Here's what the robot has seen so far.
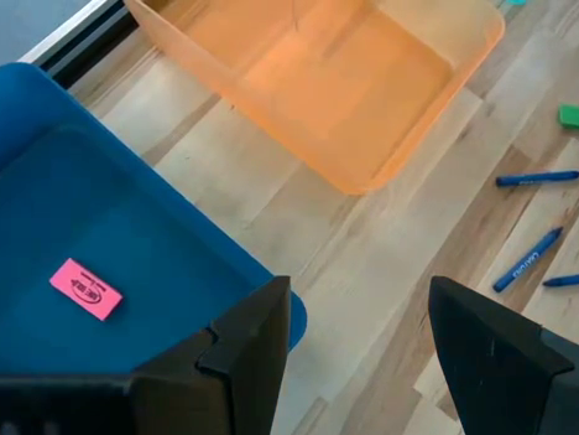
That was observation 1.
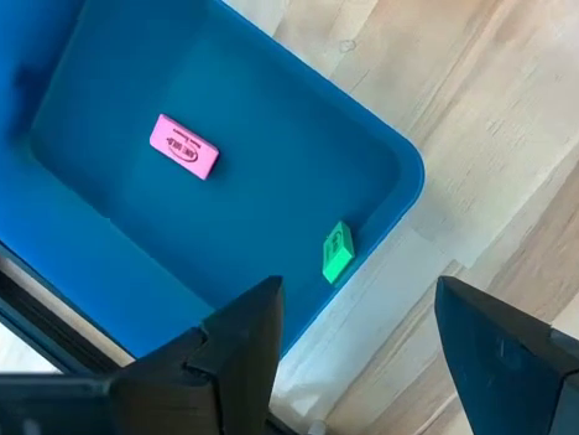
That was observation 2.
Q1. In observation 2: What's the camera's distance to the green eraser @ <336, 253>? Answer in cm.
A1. 21.5

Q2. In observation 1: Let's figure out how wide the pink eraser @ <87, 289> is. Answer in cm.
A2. 2.2

